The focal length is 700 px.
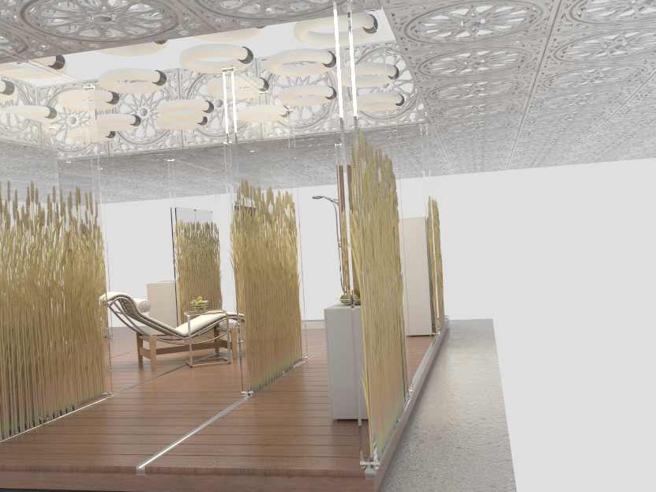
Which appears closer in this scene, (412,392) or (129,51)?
(412,392)

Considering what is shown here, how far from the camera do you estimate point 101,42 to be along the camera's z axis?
5288 millimetres

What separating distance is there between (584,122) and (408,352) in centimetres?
670

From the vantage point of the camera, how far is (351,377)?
4496 millimetres

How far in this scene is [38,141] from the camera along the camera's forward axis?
5008 millimetres

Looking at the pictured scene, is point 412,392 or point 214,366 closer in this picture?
point 412,392

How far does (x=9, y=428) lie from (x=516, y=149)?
10.6 metres

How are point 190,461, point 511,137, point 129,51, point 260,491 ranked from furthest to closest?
point 511,137
point 129,51
point 190,461
point 260,491

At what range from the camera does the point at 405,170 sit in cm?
1525

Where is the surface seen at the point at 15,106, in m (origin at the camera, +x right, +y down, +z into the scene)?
(-2.16, -0.96, 4.78)

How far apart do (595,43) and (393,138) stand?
253cm

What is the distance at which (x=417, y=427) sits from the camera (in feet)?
16.1

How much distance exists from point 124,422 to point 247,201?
194cm

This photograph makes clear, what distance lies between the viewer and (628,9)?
5377 millimetres

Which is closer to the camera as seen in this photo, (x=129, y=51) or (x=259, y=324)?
(x=259, y=324)

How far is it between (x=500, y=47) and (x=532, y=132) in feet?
17.0

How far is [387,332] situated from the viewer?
4.07 metres

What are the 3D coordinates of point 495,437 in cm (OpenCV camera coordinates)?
(108, 124, 456)

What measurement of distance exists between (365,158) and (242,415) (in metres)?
2.15

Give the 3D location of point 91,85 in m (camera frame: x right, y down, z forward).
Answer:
(-1.96, -1.33, 5.77)

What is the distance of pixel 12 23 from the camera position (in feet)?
15.6

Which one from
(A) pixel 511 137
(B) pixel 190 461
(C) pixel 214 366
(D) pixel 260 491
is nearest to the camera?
(D) pixel 260 491

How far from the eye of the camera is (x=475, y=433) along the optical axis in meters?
4.69
